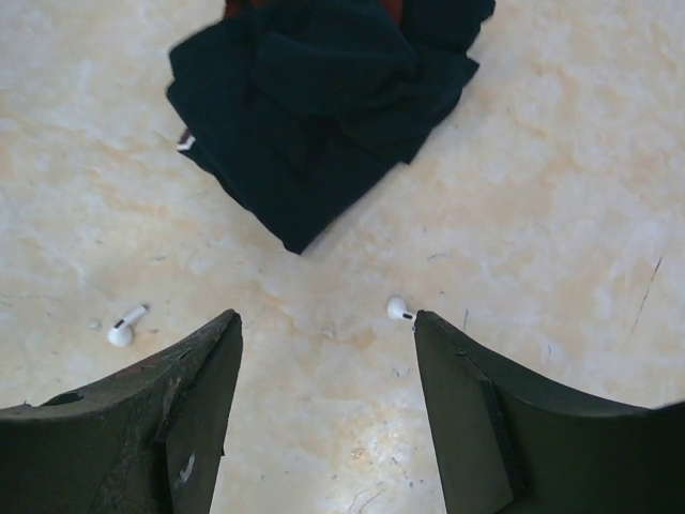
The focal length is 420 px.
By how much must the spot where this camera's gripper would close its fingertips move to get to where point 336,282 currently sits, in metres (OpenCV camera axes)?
(-0.001, -0.004, 0.167)

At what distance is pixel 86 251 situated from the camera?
31.3 centimetres

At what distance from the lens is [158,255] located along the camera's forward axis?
0.315 m

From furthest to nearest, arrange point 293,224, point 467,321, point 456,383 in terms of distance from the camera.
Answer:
point 467,321
point 293,224
point 456,383

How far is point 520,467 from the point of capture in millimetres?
69

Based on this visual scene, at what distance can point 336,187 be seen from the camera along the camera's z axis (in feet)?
0.987

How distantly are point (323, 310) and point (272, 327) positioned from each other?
0.131 feet

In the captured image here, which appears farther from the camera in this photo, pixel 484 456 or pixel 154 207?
pixel 154 207

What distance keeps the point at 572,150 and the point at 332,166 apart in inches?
7.83

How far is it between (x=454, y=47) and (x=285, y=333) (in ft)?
0.784

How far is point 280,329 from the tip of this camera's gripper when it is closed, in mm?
168

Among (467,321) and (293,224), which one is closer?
(293,224)

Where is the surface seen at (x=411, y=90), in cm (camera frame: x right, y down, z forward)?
(4.5, -11.1, 27.2)

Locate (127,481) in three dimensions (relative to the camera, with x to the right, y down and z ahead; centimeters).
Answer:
(-3.4, 3.5, 6.6)

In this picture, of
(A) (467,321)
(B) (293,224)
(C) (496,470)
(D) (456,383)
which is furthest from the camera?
(A) (467,321)

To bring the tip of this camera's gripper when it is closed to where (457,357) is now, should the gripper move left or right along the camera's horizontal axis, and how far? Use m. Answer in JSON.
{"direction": "right", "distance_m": 0.031}

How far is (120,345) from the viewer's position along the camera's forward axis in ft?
0.976

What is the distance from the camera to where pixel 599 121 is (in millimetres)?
344

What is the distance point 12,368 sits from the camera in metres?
0.299

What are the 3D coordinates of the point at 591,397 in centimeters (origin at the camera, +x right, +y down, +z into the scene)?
(4.5, 2.5, 7.4)

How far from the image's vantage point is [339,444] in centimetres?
29.8

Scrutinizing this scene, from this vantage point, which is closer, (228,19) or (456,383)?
(456,383)

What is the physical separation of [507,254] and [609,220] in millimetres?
89

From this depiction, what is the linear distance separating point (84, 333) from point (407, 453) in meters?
0.251

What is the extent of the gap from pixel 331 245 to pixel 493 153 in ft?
0.495

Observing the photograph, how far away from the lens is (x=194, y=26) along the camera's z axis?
0.345 meters

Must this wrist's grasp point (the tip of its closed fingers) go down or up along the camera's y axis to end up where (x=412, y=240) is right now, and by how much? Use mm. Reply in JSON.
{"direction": "up", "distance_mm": 36}
